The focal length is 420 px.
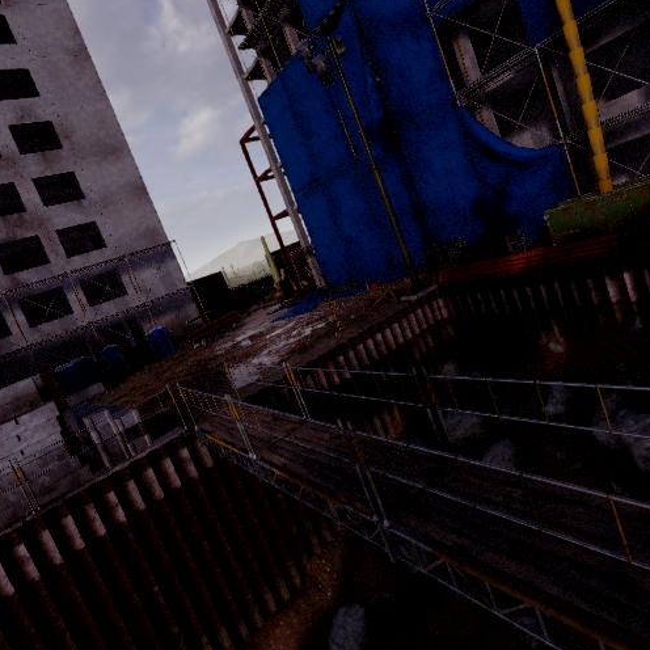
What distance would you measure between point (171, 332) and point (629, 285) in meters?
31.5

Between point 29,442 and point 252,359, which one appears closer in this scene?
point 29,442

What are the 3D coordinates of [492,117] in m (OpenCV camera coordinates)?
(8.62, -10.76, 21.06)

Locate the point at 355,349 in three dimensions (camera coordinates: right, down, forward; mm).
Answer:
(1139, 862, 15722)

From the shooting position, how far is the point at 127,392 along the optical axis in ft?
74.9

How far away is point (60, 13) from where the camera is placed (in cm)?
3134

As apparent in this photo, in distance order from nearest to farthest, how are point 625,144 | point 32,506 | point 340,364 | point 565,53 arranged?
point 32,506 < point 340,364 < point 565,53 < point 625,144

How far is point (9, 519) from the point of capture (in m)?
10.4

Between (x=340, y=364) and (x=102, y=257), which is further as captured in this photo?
(x=102, y=257)

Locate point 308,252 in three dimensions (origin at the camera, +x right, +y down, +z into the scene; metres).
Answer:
(-1.52, -6.75, 38.10)

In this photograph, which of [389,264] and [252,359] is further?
[389,264]

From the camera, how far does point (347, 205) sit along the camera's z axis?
28.8 m

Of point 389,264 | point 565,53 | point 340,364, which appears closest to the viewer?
point 340,364

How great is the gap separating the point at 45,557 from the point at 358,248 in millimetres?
24215

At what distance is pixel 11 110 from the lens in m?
29.4

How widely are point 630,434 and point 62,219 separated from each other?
36.3 metres

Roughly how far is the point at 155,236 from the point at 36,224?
27.0 ft

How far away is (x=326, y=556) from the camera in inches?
554

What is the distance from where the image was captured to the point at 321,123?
2755 centimetres

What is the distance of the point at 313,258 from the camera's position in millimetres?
38391

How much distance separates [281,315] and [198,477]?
1873 centimetres

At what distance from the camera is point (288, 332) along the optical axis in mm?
21836

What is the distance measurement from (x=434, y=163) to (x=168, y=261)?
23.3 metres
